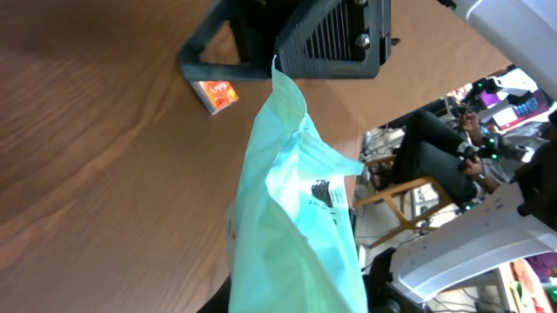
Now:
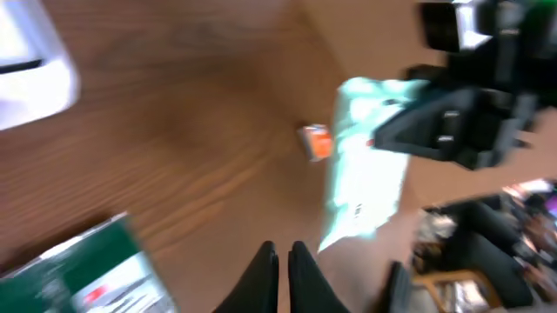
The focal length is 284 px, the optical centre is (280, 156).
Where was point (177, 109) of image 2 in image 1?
out of view
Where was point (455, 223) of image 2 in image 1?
[406, 135]
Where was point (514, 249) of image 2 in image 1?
[458, 148]
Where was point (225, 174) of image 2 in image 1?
[71, 164]
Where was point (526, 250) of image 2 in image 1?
[466, 147]
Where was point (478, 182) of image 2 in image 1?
[412, 95]
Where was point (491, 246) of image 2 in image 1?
[437, 151]
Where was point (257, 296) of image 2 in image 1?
on the gripper
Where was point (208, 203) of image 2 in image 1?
[45, 214]
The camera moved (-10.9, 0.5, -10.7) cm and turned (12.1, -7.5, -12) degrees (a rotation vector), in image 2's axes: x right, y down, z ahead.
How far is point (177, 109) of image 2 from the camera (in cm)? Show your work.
Match in image 1: out of view, so can't triangulate
Depth ≈ 42.6 cm
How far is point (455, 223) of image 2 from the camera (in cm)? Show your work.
Match in image 1: (406, 135)
Lens distortion: small
With the camera's turn undone = (406, 135) rotated by (-12.1, 7.5, 12) degrees = (451, 229)
Parallax in y = 229 - 223 = 6 px, too small to triangulate
Depth ≈ 179.3 cm
